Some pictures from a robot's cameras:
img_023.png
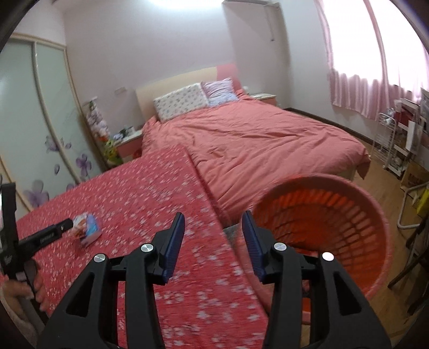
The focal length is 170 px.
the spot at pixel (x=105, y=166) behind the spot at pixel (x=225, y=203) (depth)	1.489 meters.
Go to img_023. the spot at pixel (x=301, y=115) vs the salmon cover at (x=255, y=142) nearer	The salmon cover at (x=255, y=142).
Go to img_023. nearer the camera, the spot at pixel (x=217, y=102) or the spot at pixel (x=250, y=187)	The spot at pixel (x=250, y=187).
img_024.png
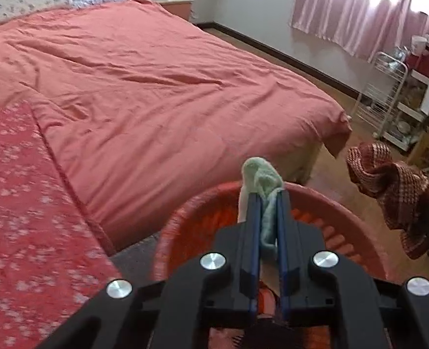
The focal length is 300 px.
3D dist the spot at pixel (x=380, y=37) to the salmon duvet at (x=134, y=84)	1.746 meters.
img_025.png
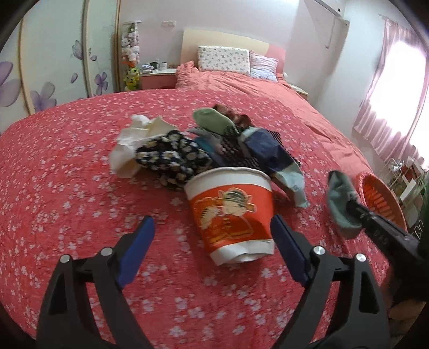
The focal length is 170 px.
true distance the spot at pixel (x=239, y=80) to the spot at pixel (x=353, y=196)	1.724 meters.
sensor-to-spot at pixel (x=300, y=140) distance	0.318 meters.
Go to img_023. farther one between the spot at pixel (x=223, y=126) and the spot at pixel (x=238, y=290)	The spot at pixel (x=223, y=126).
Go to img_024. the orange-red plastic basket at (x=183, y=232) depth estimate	0.334 meters.
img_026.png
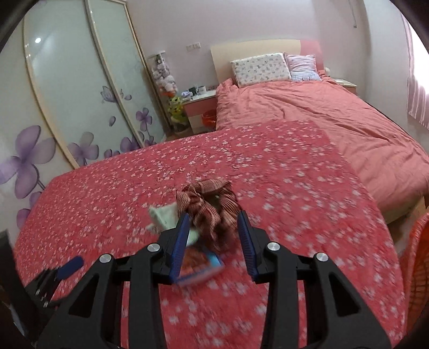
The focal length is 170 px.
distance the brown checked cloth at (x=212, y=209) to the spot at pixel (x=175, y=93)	2.074 meters.
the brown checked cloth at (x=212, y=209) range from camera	0.160 meters.
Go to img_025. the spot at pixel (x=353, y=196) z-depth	0.156 meters.
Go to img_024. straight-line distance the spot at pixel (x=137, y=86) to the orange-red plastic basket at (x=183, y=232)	0.809 meters.
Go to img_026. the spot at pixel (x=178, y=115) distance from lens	2.022 meters.
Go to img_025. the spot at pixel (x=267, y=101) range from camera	0.453 meters.
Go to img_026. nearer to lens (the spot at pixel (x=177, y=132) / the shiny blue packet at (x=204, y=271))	The shiny blue packet at (x=204, y=271).
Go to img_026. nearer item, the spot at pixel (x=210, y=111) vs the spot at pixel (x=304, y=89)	The spot at pixel (x=304, y=89).
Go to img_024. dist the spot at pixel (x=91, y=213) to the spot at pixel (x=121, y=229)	0.073 meters.
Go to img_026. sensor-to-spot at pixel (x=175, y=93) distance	1.873 meters.
